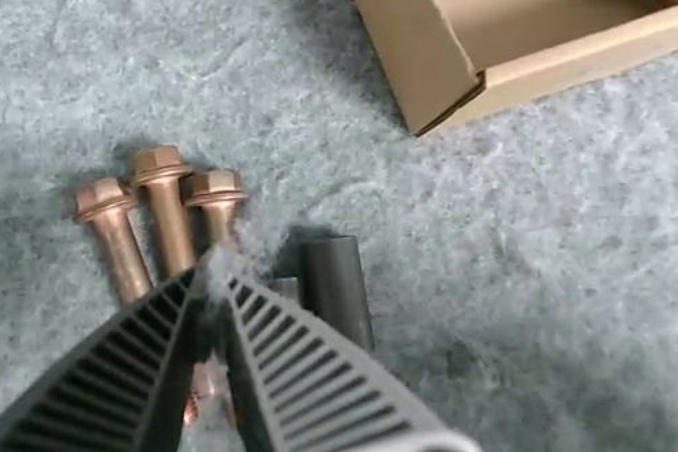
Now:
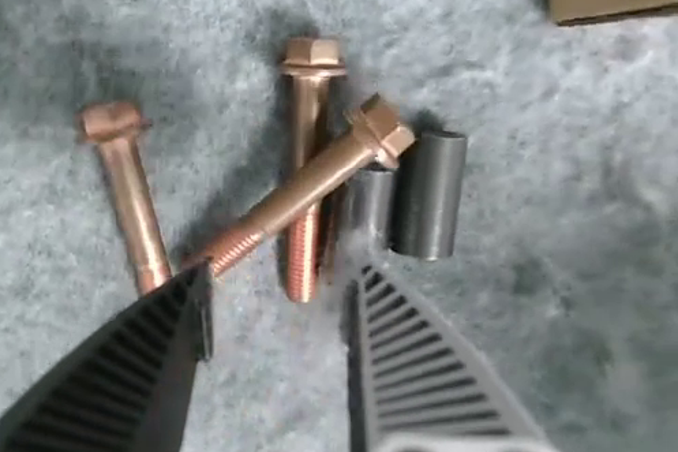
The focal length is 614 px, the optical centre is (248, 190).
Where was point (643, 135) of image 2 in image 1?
[519, 214]
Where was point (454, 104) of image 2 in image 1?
[350, 215]
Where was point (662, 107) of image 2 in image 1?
[527, 187]
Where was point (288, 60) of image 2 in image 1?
[194, 193]
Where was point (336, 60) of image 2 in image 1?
[232, 187]
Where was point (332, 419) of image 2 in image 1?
out of view
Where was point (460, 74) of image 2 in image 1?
[348, 189]
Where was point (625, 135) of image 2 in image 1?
[504, 216]
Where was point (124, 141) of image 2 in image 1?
moved
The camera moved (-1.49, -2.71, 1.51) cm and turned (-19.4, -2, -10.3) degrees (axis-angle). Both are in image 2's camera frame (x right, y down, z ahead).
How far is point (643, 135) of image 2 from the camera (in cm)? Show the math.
Same point in image 1: (519, 214)
Lens distortion: small
With the camera's turn undone = (519, 214) rotated by (19.4, 2, 10.3) degrees = (564, 54)
Disparity in y = 54 − 135 = -81 px
Pixels from centre = 54 − 190 = -136 px
Depth = (focal length × move down − pixels from centre × move ahead) / disparity = (614 × (-2.71) − (-136) × 1.51) / (-81) = (-1663.94 − (-205.36)) / (-81) = -1458.58 / (-81) = 18.0 cm
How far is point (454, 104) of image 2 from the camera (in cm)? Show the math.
Same point in image 1: (350, 215)
Lens distortion: small
With the camera's turn undone = (350, 215) rotated by (19.4, 2, 10.3) degrees = (390, 23)
Disparity in y = 23 − 104 = -81 px
Pixels from centre = 23 − 190 = -167 px
Depth = (focal length × move down − pixels from centre × move ahead) / disparity = (614 × (-2.71) − (-167) × 1.51) / (-81) = (-1663.94 − (-252.17)) / (-81) = -1411.77 / (-81) = 17.4 cm
